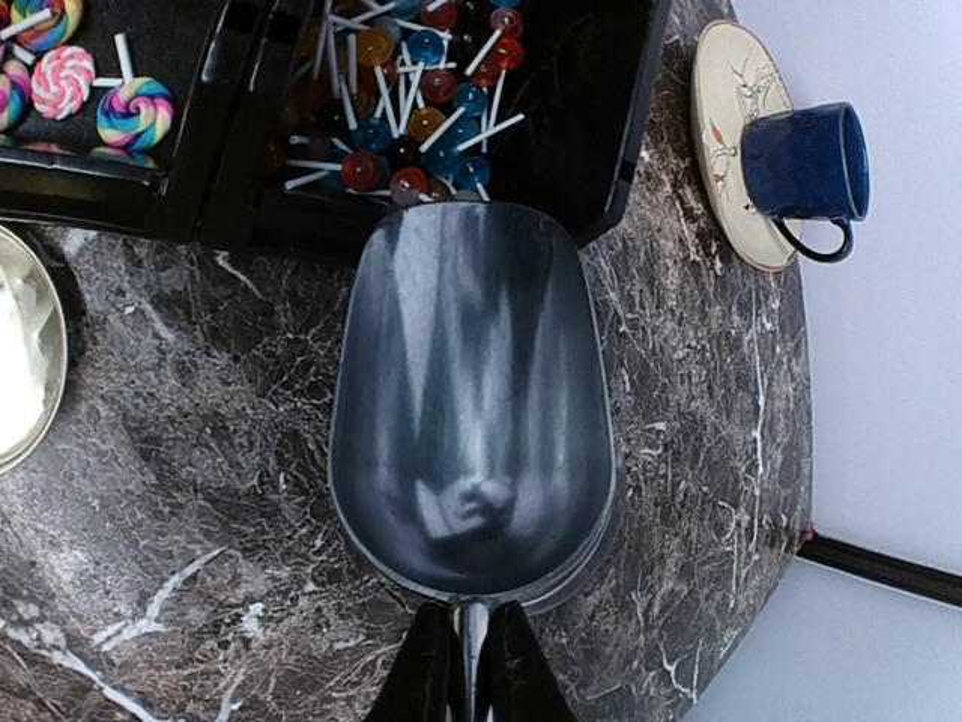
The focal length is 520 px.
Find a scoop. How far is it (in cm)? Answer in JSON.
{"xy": [472, 452], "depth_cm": 10.6}
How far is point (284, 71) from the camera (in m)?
0.093
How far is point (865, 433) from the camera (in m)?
0.482
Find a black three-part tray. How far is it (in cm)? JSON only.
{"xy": [226, 59], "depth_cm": 8.7}
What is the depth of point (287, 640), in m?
0.190
